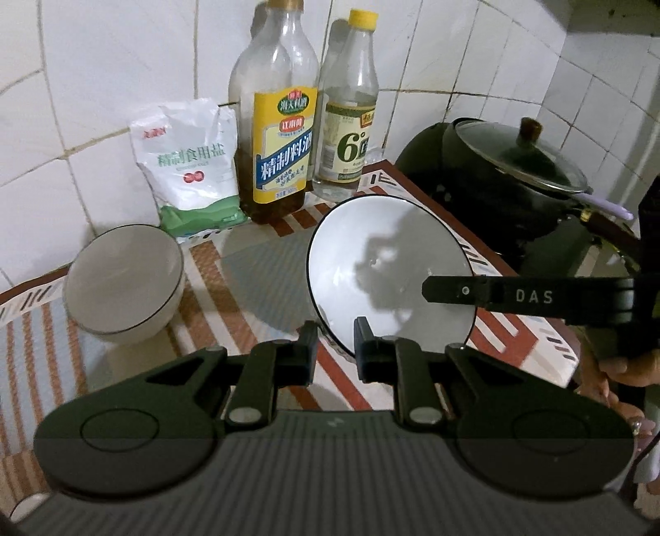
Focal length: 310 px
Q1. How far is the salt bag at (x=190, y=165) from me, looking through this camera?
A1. ~28.8 centimetres

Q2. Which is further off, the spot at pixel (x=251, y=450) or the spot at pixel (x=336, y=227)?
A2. The spot at pixel (x=336, y=227)

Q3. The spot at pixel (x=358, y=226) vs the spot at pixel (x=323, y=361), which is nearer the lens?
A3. The spot at pixel (x=358, y=226)

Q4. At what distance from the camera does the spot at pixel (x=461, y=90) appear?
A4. ~50.6 centimetres

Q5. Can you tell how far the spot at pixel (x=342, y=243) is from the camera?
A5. ~20.4 centimetres

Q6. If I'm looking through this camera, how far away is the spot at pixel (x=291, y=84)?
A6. ~26.3 centimetres

